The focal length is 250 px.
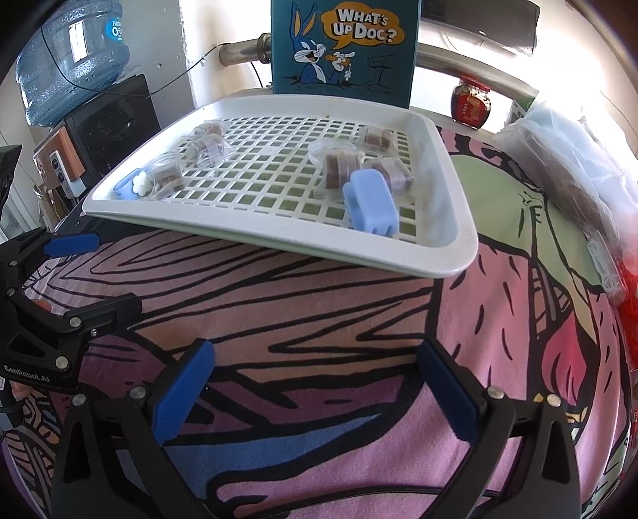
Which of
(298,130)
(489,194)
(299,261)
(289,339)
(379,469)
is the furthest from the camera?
(298,130)

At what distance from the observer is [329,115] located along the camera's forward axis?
0.264 metres

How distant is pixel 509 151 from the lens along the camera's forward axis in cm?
25.5

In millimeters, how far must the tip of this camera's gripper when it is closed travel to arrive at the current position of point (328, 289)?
27

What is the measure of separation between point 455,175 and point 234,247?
6.45 inches

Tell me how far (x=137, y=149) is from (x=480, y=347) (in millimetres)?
354

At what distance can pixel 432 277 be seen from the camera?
10.0 cm

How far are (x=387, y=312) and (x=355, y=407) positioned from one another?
0.172ft

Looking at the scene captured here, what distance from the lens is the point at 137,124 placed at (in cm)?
33.4

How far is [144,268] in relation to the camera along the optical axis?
0.144 m

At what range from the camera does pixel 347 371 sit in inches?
4.23

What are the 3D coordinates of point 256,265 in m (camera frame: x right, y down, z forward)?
(-0.036, -0.003, 0.145)

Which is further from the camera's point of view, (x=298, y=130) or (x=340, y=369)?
(x=298, y=130)

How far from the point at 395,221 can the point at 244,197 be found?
0.105m

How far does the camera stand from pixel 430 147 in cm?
18.0

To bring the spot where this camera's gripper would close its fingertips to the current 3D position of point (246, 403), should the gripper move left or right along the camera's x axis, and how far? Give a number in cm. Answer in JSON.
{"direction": "left", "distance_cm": 3.3}

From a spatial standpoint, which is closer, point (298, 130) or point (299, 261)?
point (299, 261)

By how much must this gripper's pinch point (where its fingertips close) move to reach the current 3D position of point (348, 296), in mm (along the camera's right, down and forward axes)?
(16, -22, 3)

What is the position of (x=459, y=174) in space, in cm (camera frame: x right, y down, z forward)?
(15.4, -10.1, 21.5)

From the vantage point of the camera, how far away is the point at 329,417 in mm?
94

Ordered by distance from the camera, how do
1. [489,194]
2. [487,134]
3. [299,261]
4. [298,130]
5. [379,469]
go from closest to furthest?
[379,469] → [299,261] → [489,194] → [298,130] → [487,134]

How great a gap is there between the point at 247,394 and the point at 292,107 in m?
0.316

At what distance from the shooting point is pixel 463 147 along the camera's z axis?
25.5 centimetres

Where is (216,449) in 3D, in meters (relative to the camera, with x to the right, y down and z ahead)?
(-0.045, 0.081, 0.082)

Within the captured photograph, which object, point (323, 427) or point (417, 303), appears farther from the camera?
point (417, 303)

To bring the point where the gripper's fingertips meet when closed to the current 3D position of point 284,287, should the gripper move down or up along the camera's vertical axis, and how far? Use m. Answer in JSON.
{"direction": "up", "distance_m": 0.027}

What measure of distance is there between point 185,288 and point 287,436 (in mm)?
102
